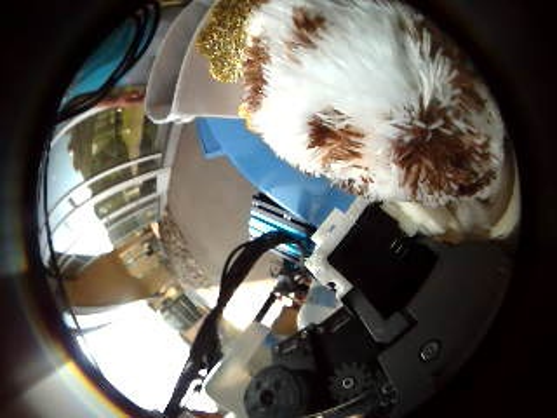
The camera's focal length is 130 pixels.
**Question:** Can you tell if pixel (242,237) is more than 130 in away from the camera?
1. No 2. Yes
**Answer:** 1.

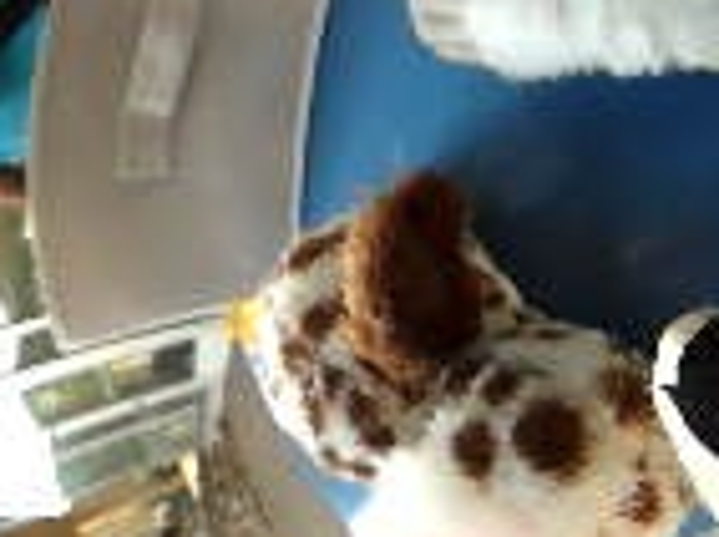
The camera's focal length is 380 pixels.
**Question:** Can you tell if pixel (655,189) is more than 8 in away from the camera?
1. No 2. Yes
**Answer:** 1.

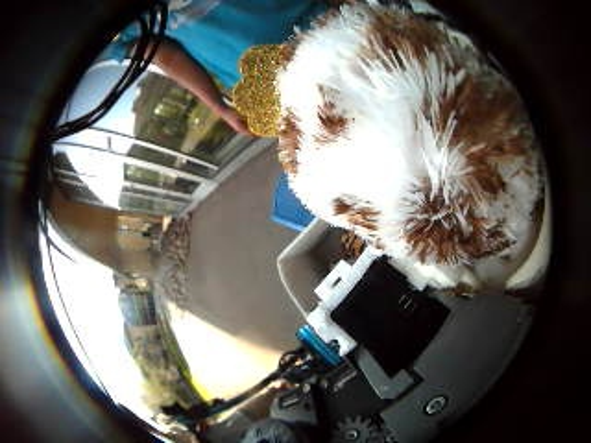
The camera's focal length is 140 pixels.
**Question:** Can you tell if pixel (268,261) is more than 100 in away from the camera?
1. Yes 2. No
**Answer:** 2.

